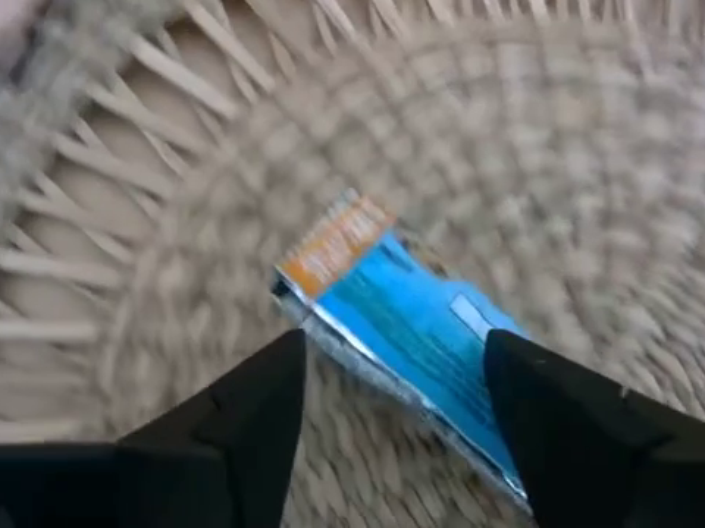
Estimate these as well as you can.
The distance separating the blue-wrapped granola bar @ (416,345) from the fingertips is 0.4cm.
